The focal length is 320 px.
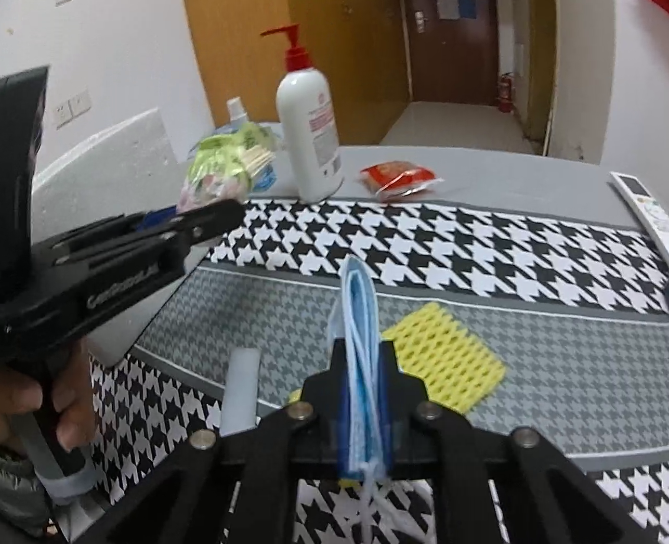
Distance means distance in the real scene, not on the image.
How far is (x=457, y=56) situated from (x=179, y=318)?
376.0cm

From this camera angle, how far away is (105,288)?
0.091m

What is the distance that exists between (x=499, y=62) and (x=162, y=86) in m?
3.284

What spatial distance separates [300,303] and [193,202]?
0.113 meters

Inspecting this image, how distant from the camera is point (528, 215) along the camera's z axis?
27.4 centimetres

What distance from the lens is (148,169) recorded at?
231 mm

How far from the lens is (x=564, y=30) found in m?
0.949

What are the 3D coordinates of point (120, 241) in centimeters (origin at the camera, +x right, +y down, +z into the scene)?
(-9.5, -1.3, 11.7)

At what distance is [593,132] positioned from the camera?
0.876m

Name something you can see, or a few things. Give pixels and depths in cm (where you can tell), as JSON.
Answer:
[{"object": "white remote", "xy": [654, 220]}, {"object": "small white tube", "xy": [239, 391], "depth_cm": 18.8}, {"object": "red snack pack", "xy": [399, 178], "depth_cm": 31.4}, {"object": "yellow sponge", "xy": [441, 355], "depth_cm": 17.2}, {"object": "grey worktop", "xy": [508, 173], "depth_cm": 33.9}, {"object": "folded blue mask", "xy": [359, 329], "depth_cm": 11.0}]

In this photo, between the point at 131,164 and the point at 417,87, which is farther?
the point at 417,87

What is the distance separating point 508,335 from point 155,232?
0.214m

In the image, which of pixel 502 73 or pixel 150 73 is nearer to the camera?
pixel 150 73

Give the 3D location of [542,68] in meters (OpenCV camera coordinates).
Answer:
(1.564, -1.579, 1.680)

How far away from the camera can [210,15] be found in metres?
1.078

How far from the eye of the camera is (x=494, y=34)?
2.376 metres

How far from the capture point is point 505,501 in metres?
0.051

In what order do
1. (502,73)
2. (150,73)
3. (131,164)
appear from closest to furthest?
1. (131,164)
2. (150,73)
3. (502,73)
